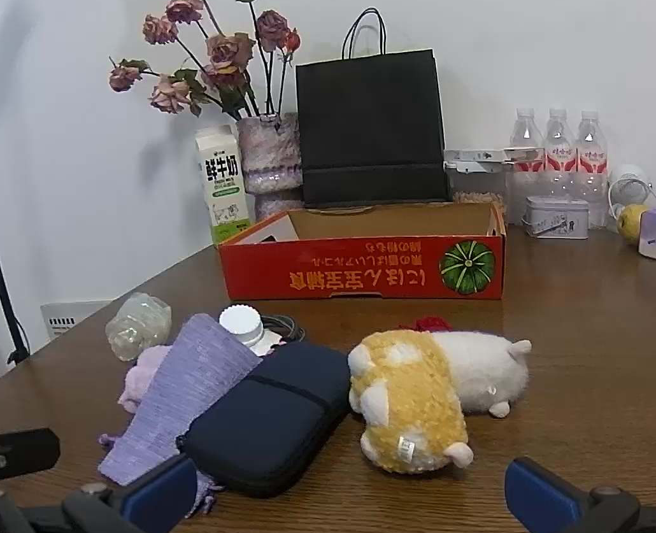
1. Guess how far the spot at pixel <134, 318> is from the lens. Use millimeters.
415 millimeters
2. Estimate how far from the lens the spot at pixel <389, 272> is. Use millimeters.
513 millimeters
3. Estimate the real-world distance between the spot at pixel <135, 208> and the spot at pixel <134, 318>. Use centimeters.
80.6 centimeters
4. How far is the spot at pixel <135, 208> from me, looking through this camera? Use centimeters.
113.3 centimeters
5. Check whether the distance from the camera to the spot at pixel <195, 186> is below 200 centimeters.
yes
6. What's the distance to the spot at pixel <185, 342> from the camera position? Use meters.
0.335 meters
